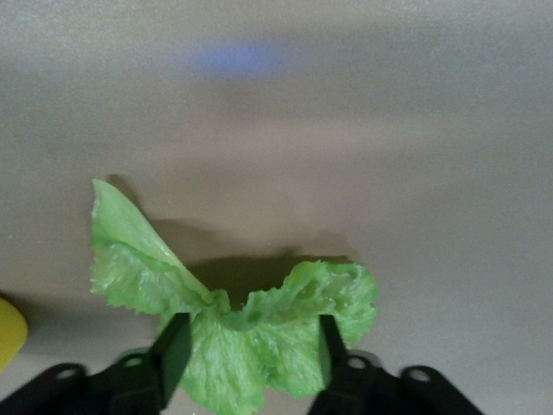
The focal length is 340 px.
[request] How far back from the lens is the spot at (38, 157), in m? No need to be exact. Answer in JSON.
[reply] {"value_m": 0.14}
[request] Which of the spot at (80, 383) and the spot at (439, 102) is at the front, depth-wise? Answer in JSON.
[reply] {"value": "spot at (80, 383)"}
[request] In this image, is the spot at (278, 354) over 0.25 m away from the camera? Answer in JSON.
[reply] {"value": false}
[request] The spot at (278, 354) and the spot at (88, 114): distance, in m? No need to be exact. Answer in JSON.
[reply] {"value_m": 0.15}
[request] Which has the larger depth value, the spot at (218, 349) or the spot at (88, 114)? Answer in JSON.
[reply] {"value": "spot at (218, 349)"}
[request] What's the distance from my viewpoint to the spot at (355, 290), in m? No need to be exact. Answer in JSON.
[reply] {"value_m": 0.17}
